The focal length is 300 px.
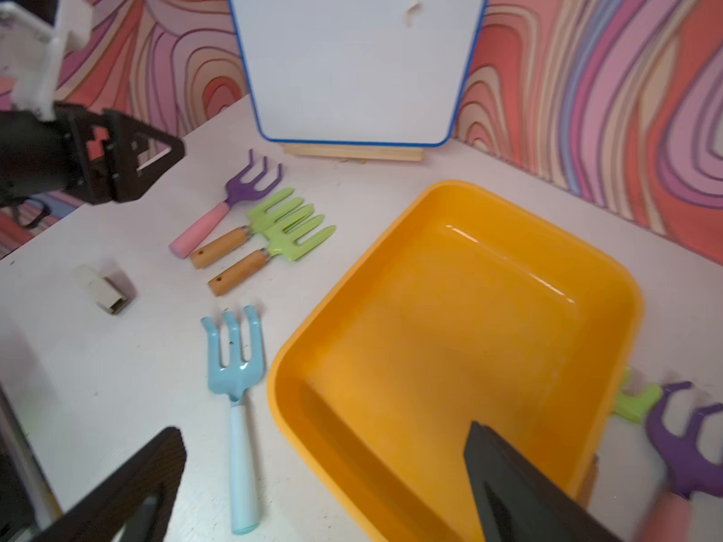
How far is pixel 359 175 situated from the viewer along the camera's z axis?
0.504m

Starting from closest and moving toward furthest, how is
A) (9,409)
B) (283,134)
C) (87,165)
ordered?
(87,165) → (9,409) → (283,134)

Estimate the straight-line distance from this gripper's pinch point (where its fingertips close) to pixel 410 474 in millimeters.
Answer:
256

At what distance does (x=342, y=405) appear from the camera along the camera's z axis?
33.0cm

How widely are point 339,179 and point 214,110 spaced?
1.208ft

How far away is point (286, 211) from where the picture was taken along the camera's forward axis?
45.0cm

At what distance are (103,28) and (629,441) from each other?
84.0 centimetres

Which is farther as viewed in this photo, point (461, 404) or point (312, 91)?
point (312, 91)

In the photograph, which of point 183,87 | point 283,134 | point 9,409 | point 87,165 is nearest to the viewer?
point 87,165

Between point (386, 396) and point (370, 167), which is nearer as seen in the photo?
point (386, 396)

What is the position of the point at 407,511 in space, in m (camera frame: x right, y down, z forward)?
(0.042, 0.209, 0.289)

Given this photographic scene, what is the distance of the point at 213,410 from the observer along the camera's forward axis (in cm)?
31.6

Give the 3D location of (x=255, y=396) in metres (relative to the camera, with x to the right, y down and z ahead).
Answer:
(-0.119, 0.130, 0.327)

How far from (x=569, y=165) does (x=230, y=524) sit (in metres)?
0.637

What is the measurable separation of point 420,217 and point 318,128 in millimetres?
220

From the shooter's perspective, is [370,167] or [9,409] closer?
[9,409]

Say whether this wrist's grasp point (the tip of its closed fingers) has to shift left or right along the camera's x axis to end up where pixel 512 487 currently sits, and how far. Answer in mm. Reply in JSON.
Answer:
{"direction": "right", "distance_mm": 45}

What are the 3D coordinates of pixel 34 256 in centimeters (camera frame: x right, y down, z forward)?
(-47.3, -2.0, 39.1)

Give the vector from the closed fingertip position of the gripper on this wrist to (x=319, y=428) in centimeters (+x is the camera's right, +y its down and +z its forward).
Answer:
(-3.7, 10.3, 22.1)

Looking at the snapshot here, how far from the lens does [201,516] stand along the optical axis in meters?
0.272

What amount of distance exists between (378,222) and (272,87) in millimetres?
245

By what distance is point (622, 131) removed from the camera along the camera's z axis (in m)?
0.458

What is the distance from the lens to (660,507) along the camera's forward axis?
1.031ft

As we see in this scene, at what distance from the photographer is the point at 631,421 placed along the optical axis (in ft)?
1.150

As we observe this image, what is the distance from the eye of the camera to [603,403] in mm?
288

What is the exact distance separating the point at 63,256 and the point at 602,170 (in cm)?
80.5

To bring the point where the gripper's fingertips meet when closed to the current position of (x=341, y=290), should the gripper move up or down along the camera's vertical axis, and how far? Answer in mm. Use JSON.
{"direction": "up", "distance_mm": 30}
